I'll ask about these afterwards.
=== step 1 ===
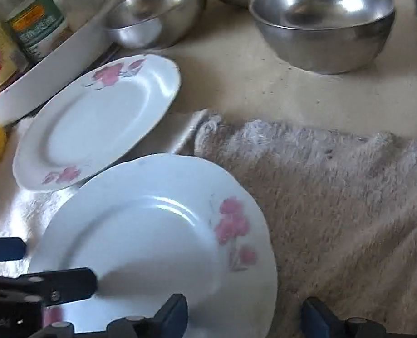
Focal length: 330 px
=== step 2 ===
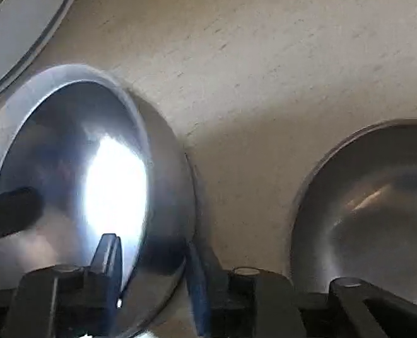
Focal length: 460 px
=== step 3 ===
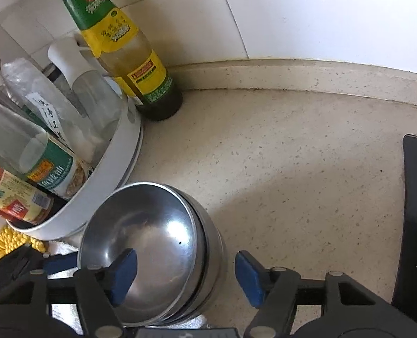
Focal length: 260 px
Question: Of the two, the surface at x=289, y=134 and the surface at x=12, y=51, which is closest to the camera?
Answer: The surface at x=289, y=134

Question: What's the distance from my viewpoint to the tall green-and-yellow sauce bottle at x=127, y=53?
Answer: 294 millimeters

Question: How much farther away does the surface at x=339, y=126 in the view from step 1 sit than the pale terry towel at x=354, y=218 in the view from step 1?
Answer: 50 millimeters

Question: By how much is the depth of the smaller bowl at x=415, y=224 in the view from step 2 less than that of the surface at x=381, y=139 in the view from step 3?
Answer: 57 millimeters

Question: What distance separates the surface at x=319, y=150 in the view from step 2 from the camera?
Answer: 259 millimeters

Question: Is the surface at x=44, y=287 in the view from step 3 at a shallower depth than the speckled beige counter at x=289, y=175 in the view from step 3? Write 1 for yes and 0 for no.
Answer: 1

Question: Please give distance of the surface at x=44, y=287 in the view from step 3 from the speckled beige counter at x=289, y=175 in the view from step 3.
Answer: 259 millimeters

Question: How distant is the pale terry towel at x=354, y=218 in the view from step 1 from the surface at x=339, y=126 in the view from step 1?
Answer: 77 millimeters

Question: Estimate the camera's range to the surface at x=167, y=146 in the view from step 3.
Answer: 366 millimeters

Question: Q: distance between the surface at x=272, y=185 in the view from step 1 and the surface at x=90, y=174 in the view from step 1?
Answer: 129 millimeters

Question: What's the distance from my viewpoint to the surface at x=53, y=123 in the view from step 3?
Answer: 321 millimeters

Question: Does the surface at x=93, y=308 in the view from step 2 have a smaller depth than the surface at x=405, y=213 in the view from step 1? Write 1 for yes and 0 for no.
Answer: 1

